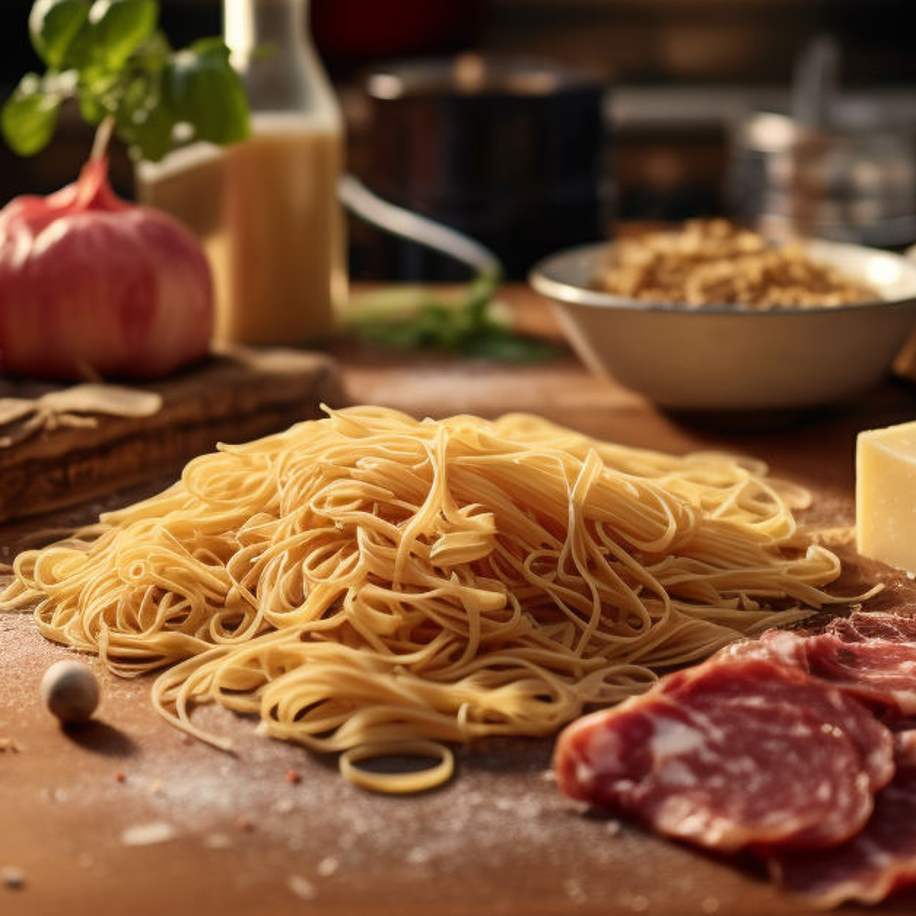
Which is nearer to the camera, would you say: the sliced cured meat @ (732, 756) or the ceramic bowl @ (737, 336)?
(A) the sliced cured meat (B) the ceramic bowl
(A)
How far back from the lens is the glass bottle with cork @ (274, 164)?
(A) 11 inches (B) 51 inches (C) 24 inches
(B)
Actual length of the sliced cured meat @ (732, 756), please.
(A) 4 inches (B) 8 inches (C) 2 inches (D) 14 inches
(A)
